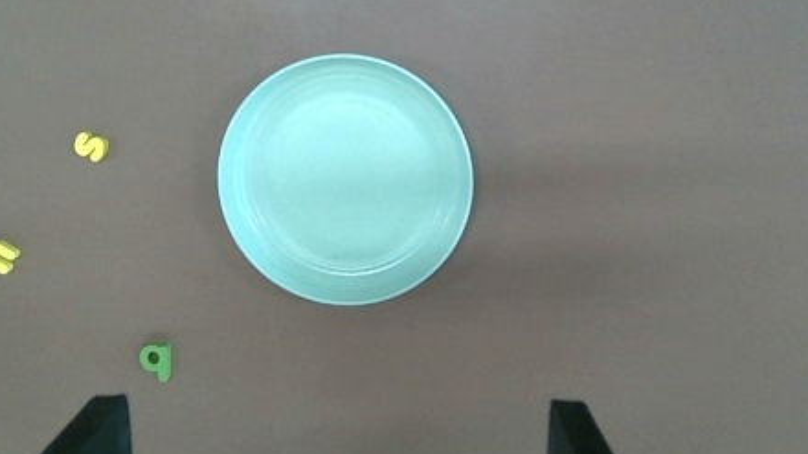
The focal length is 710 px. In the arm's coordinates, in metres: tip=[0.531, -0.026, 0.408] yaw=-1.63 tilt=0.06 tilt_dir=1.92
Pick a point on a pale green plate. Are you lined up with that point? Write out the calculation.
Pale green plate: pixel (347, 177)
Going straight down, the gripper lands at: (402, 162)
Error right in the image ≈ -0.044 m
Error up in the image ≈ -0.012 m
Image right, in the arm's axes = (cos(yaw), sin(yaw)) = (cos(-1.63), sin(-1.63)) = (-0.059, -0.998)
Image up, in the arm's axes = (-sin(yaw), cos(yaw)) = (0.998, -0.059)
Move = error right × image right + error up × image up = -0.044 × (-0.059, -0.998) + (-0.012) × (0.998, -0.059) = (-0.009, 0.045) m
Target = tip + move = (0.531, -0.026) + (-0.009, 0.045) = (0.522, 0.019) m
Length of the move = √((-0.009)² + 0.045²) = 0.046 m
Lined up (within 0.02 m)? 0.046 ≥ 0.02, so no
